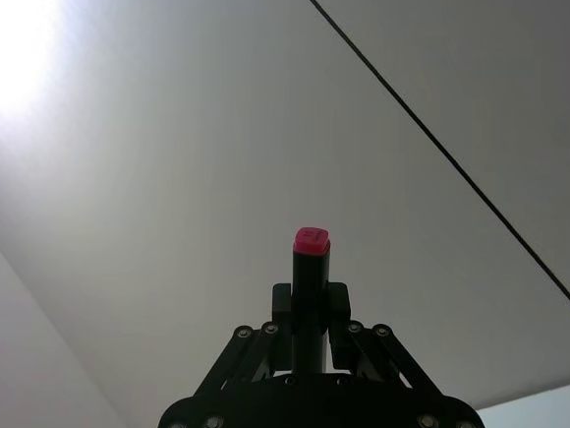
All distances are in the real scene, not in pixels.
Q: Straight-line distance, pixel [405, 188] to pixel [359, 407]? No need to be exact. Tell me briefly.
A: 330mm or so.
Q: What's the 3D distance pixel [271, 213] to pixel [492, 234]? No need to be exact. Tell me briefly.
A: Estimated: 257mm.
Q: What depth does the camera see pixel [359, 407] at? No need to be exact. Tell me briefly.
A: That's 107mm.
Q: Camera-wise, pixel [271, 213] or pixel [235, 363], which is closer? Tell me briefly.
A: Pixel [235, 363], by the look of it.
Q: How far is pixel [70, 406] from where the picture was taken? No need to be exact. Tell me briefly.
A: Approximately 880mm.
